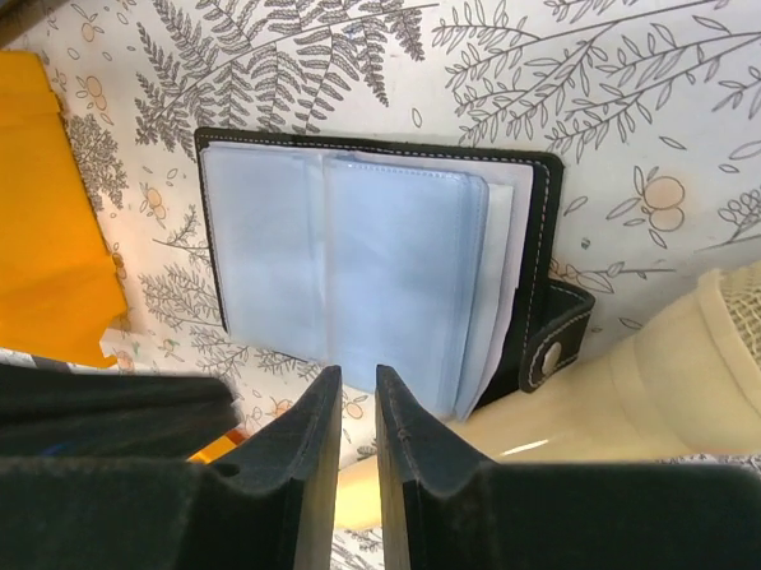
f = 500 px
- Along the approach axis only, how far from the fingertips to the yellow bin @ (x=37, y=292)?
[a] 6.1 inches
[b] 3.7 inches
- [b]
- How much lateral travel brings the tool tip in line with the yellow bin?
[a] right 6.6 inches
[b] left 6.6 inches
- [b]
